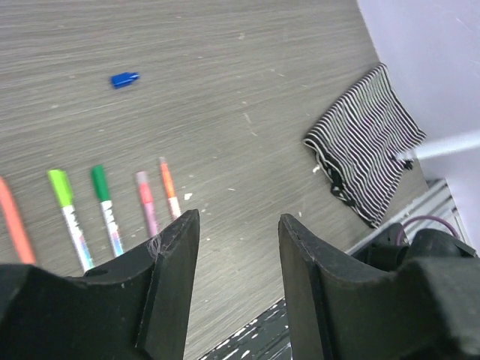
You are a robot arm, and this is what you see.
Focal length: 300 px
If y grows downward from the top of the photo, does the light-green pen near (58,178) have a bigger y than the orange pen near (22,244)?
no
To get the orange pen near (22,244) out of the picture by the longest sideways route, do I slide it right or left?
right
